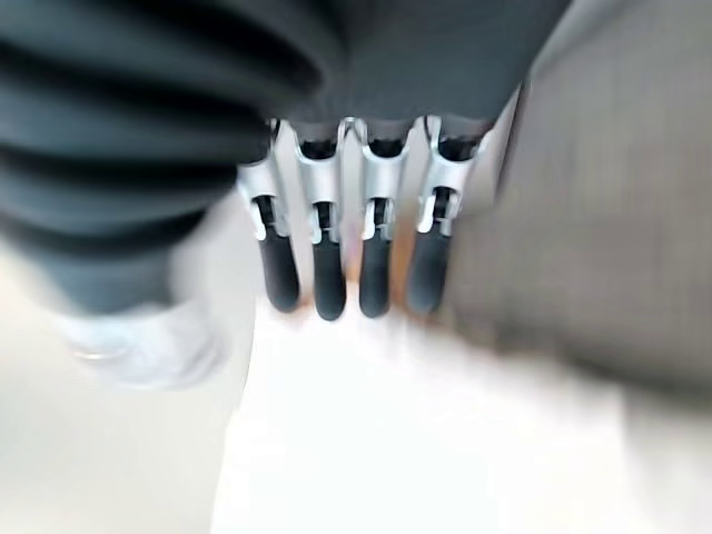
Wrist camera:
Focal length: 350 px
**I need the actual distance from the spot at pixel (x=476, y=65) to the spot at pixel (x=294, y=283), not the on-screen one. Round it. Write numbers in words.**
Nine centimetres

**Please identify which of the spot at pixel (x=653, y=374) and the spot at pixel (x=626, y=85) is nearest the camera.**
The spot at pixel (x=653, y=374)

**Check whether the distance from the camera to the spot at pixel (x=450, y=73) exceeds 5 centimetres.**
Yes

**Hey, which is nearer the camera, the spot at pixel (x=294, y=283) or the spot at pixel (x=447, y=99)?**
The spot at pixel (x=447, y=99)

**What is the direct line distance between the spot at pixel (x=653, y=374) and the spot at pixel (x=688, y=94)? Round it. Write numbers in words.**
Sixteen centimetres

**Between the spot at pixel (x=688, y=94) and the spot at pixel (x=476, y=65), what's closest to the camera?**
The spot at pixel (x=476, y=65)

**Calculate the distance from the spot at pixel (x=626, y=85) to the spot at pixel (x=447, y=99). Round it. Write numbers in words.**
Twenty-five centimetres

